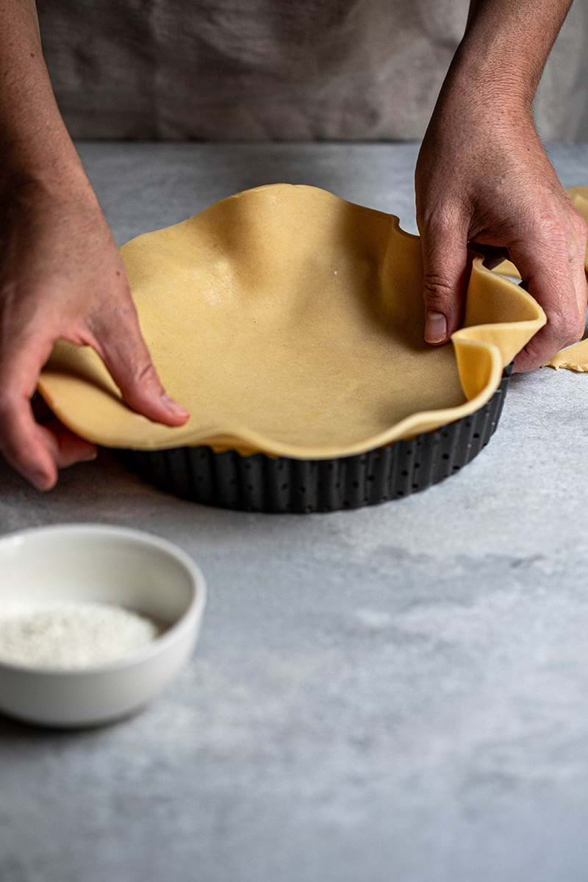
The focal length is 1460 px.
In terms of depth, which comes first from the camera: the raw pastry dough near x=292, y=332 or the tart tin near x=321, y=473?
the tart tin
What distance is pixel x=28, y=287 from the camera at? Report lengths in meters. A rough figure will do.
0.74 meters
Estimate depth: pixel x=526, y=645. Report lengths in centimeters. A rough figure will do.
69 centimeters
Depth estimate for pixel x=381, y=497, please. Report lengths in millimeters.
775 millimeters
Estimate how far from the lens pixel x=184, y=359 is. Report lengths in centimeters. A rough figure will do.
85 centimeters
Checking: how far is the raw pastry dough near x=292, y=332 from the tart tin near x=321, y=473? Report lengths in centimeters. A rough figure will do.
17 centimeters
